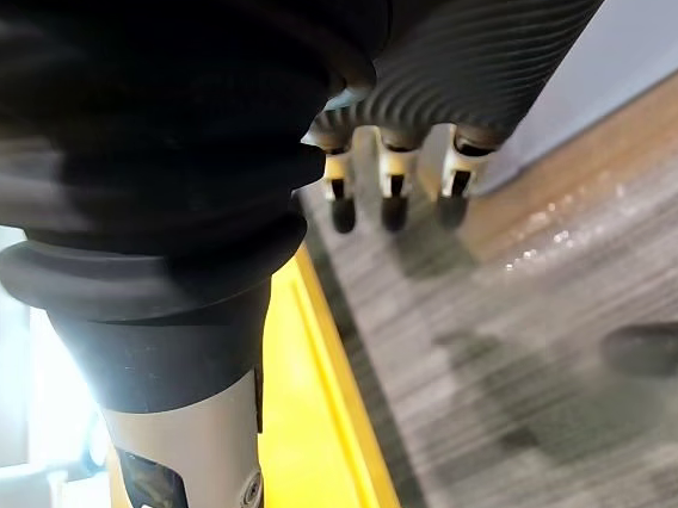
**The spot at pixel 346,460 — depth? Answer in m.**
0.400 m

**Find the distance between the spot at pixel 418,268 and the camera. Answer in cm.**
62.0 cm

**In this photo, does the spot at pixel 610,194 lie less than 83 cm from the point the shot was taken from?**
yes

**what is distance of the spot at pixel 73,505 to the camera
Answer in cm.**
77.8 cm

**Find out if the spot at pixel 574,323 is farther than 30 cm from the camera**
yes

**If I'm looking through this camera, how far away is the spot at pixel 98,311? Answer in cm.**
5.5 cm

